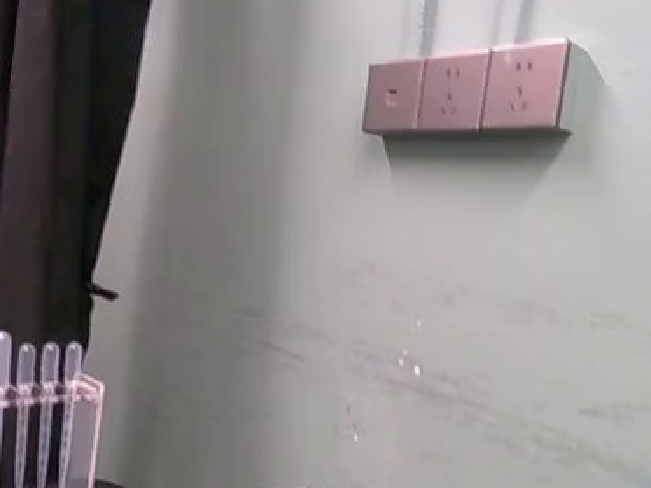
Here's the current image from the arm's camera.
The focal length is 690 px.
Input: Depth to the spot at pixel [583, 39], please. Use a full sentence.
Output: Looking through the camera, the spot at pixel [583, 39] is about 75.2 cm away.
Input: Camera distance of the spot at pixel [151, 249]? Use a full sentence.
Output: The z-distance from the camera to the spot at pixel [151, 249] is 131.3 cm.
Input: I'd like the distance from the camera to the spot at pixel [109, 11]. Use a full sentence.
Output: Judging by eye, the spot at pixel [109, 11] is 113.4 cm from the camera.
Input: Relative to the spot at pixel [599, 273], how far back does the spot at pixel [321, 16] sit? Use a full sentence.
Output: Relative to the spot at pixel [599, 273], the spot at pixel [321, 16] is further back by 30.5 cm.
Input: What's the camera-distance offset of the spot at pixel [153, 462] beyond the spot at pixel [310, 63]? Use a full sentence.
Output: Behind the spot at pixel [310, 63], at a greater camera distance, sits the spot at pixel [153, 462], by 23.5 cm.
Input: distance from the spot at pixel [310, 63] to the spot at pixel [321, 16]? Reply in plain English.
Output: Straight-line distance, the spot at pixel [310, 63] to the spot at pixel [321, 16]: 6.7 cm.
Input: Distance from the spot at pixel [109, 11] to the spot at pixel [599, 273]? Use a full sentence.
Output: distance from the spot at pixel [599, 273] to the spot at pixel [109, 11] is roughly 86.0 cm
